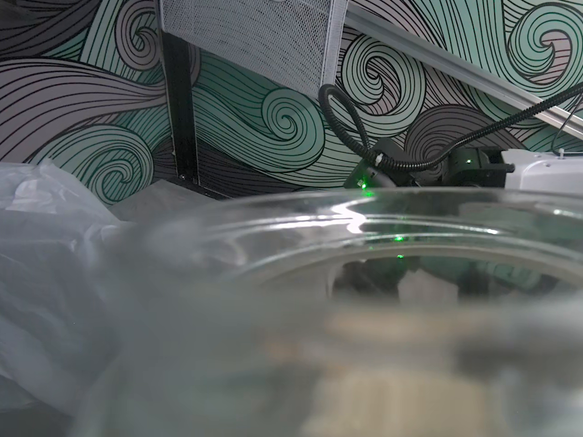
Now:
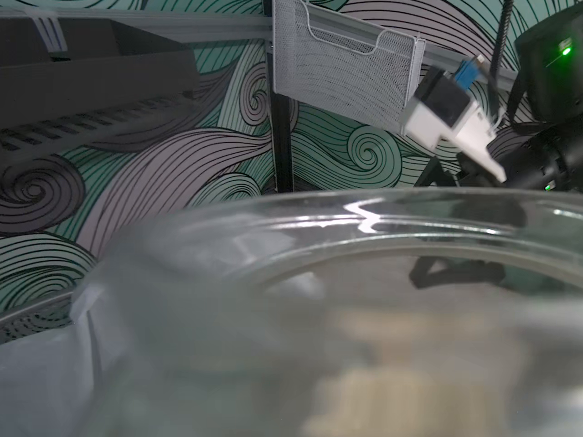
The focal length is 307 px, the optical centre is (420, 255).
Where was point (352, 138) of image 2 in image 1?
[267, 101]
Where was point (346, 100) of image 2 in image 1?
[256, 53]
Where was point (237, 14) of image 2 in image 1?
out of view
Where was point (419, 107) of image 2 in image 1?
moved
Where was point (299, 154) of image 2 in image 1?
[202, 113]
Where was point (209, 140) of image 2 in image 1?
[68, 77]
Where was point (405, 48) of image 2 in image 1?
[322, 2]
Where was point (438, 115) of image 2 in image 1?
moved
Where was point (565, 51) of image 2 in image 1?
moved
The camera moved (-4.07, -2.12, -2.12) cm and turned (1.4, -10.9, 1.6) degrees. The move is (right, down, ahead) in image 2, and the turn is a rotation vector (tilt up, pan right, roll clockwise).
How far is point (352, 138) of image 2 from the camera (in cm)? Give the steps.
In image 1: (267, 101)
Lens distortion: small, but non-square pixels can throw off triangulation
Depth by eye ≈ 72.4 cm
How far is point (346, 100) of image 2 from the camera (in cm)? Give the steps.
In image 1: (256, 53)
Lens distortion: small, but non-square pixels can throw off triangulation
Depth by eye ≈ 60.4 cm
